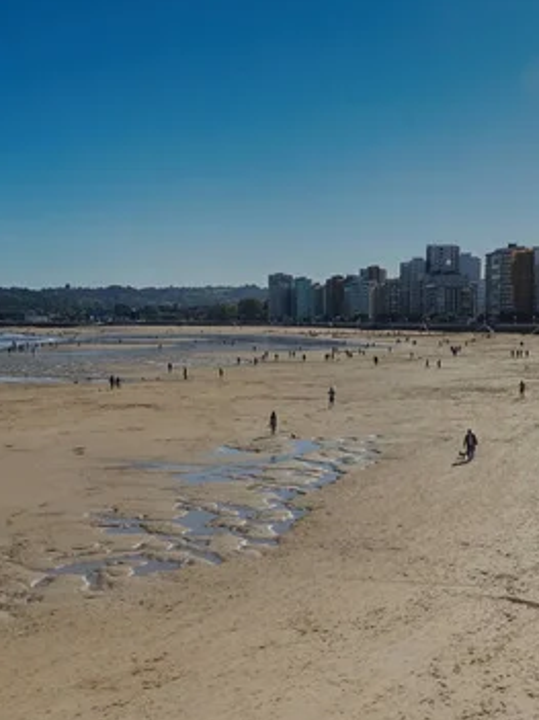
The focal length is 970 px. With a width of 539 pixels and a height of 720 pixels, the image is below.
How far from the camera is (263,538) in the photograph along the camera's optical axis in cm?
1939

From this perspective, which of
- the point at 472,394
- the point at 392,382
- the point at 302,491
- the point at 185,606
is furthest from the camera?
the point at 392,382

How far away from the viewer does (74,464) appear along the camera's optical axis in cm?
2872

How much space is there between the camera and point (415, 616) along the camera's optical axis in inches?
547

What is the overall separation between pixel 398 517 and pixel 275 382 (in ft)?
138

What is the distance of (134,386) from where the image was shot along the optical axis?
196 feet

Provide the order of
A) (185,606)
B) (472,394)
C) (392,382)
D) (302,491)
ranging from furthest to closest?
1. (392,382)
2. (472,394)
3. (302,491)
4. (185,606)

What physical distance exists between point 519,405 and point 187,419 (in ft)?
53.9

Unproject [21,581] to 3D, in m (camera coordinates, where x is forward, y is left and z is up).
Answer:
(16.31, 4.24, -3.79)

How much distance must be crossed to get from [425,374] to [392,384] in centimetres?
936

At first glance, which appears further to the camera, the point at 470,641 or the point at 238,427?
the point at 238,427

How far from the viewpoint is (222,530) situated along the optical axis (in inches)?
791

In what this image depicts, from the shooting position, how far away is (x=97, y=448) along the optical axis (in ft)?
105

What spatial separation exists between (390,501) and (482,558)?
567 cm

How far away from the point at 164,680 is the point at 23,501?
494 inches

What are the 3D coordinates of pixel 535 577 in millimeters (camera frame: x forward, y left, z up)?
(16127, -4555, -3703)

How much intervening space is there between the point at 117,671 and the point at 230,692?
64.4 inches

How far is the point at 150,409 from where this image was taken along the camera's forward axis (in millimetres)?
45472

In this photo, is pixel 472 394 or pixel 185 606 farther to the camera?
pixel 472 394

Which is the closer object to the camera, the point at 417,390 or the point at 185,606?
the point at 185,606

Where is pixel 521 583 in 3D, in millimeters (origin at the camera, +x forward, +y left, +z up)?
(15754, -4211, -3721)

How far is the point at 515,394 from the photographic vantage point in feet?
172

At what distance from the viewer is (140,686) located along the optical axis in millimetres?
11272
